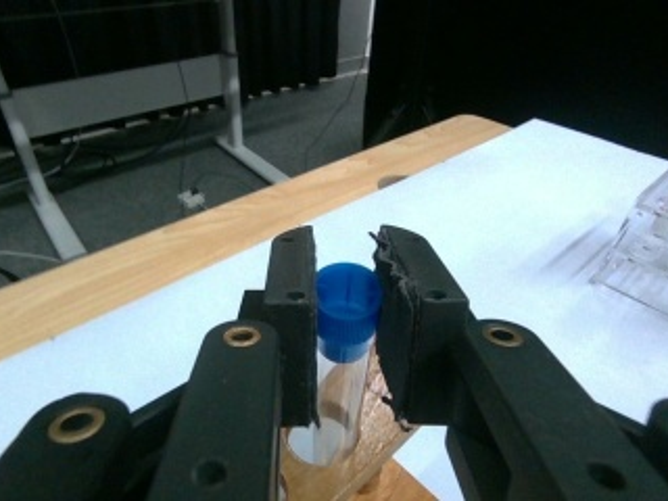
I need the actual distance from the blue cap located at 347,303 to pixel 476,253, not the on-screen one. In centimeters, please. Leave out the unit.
29.7

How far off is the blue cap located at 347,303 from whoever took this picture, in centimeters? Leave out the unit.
9.0

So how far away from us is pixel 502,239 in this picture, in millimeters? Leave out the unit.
385

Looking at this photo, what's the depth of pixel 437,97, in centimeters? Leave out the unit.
146.3

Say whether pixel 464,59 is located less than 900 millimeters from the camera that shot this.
no

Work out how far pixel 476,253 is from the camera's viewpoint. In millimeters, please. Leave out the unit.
365

